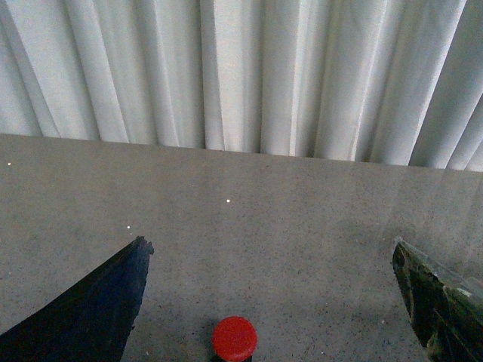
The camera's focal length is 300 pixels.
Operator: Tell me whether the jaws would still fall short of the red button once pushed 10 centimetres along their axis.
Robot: No
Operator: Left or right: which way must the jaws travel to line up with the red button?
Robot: left
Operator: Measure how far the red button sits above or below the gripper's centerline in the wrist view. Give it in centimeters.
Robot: down by 16
